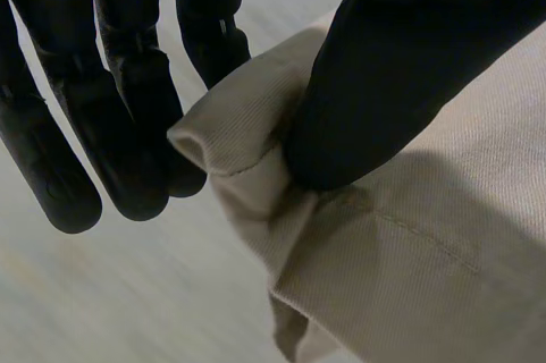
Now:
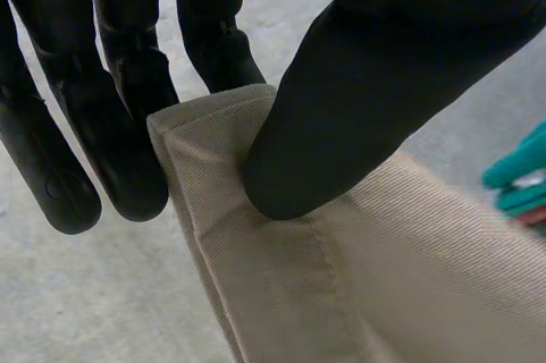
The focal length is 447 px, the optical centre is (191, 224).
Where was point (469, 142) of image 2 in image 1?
out of view
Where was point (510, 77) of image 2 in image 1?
out of view
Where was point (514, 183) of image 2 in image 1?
out of view
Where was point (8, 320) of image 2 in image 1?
[134, 256]
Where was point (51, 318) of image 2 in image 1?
[182, 242]
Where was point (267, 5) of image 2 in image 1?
out of view
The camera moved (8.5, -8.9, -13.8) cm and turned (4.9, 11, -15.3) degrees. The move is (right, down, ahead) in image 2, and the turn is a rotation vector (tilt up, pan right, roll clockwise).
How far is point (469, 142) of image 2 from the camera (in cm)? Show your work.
Same point in image 1: out of view, so can't triangulate
Depth: about 101.3 cm
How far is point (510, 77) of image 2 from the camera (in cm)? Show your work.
Same point in image 1: out of view, so can't triangulate
Depth: about 110.4 cm
